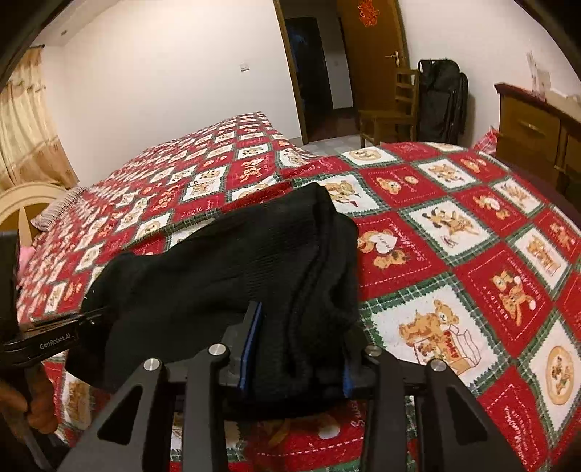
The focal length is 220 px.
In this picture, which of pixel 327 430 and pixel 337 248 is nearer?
pixel 327 430

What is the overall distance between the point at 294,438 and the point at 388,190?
0.27 m

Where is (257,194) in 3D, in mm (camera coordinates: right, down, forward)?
(-46, -72, 278)

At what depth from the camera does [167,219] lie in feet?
1.09

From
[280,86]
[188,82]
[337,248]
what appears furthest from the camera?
[280,86]

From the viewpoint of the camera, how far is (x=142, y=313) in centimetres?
15.4

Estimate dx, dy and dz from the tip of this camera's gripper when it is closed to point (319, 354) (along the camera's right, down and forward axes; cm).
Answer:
(1.1, 0.9, -4.0)

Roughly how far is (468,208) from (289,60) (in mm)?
2440

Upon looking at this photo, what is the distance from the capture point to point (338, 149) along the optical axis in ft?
6.92

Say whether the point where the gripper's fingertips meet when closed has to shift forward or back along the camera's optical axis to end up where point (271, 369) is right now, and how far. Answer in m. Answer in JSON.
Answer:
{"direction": "back", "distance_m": 0.047}

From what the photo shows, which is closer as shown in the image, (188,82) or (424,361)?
(424,361)

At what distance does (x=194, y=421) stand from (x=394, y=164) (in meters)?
0.36

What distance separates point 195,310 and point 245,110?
2.36 meters

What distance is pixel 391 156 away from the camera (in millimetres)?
316

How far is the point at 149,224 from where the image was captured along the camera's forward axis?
0.34 metres

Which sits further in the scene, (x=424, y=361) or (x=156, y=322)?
(x=156, y=322)

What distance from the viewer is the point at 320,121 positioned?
3.26m

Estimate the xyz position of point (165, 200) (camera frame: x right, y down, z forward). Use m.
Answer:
(-0.264, -0.104, 0.403)

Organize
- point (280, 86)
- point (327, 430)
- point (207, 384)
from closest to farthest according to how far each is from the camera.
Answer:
point (207, 384) < point (327, 430) < point (280, 86)

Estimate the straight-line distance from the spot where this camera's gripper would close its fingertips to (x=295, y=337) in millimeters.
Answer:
36

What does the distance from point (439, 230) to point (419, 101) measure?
1784mm

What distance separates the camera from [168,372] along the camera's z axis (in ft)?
0.21

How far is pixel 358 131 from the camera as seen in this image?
2.65 meters

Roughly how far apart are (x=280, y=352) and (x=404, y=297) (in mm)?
104

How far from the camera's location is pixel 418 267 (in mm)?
162

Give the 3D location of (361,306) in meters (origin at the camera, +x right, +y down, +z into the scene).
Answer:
(0.047, 0.039, 0.146)

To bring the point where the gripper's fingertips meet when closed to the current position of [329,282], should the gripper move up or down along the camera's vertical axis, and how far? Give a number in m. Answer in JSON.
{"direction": "up", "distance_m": 0.020}
